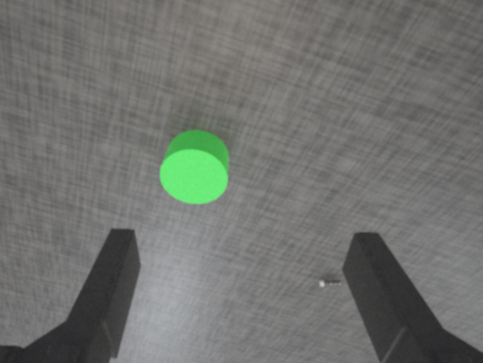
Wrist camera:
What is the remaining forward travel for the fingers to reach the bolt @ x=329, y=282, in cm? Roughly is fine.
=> Roughly 13 centimetres
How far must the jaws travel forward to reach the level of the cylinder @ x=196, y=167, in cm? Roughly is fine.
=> Roughly 11 centimetres
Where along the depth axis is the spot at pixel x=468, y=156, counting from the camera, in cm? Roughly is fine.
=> Roughly 24 centimetres
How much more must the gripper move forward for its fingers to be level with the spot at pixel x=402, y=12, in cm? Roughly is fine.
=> Roughly 13 centimetres
